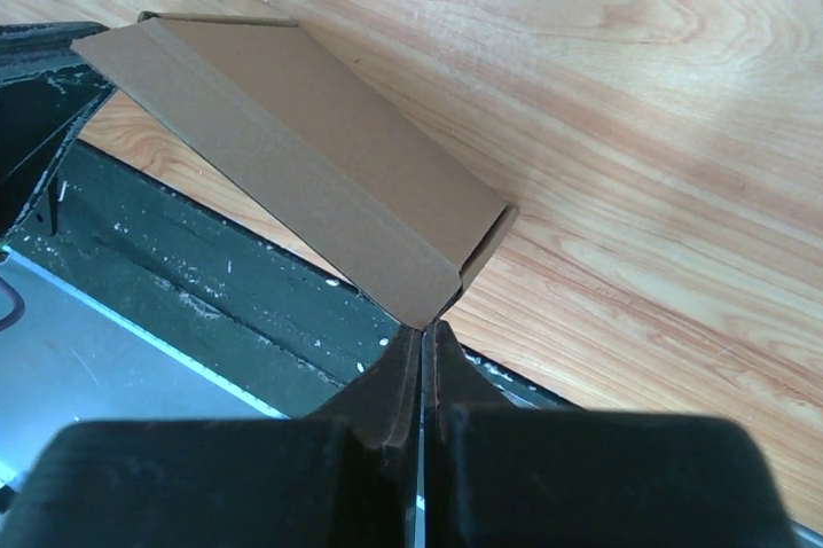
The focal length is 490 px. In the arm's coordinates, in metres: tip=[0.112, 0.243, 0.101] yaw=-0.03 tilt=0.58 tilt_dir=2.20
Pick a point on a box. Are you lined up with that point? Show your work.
Box: pixel (242, 85)
Going straight down, the gripper lands at: (484, 234)
Offset right in the picture ≈ -0.058 m
Offset up in the picture ≈ 0.068 m
Picture right, in the arm's axes = (cos(yaw), sin(yaw)) = (cos(-0.03), sin(-0.03)) = (1.000, -0.030)
Picture up, in the arm's axes = (-sin(yaw), cos(yaw)) = (0.030, 1.000)
Move = offset right × picture right + offset up × picture up = -0.058 × (1.000, -0.030) + 0.068 × (0.030, 1.000) = (-0.056, 0.070) m
New position = tip + move = (0.112, 0.243) + (-0.056, 0.070) = (0.056, 0.313) m
Length of the move = √((-0.056)² + 0.070²) = 0.090 m
Lined up (within 0.02 m)? 0.090 ≥ 0.02, so no
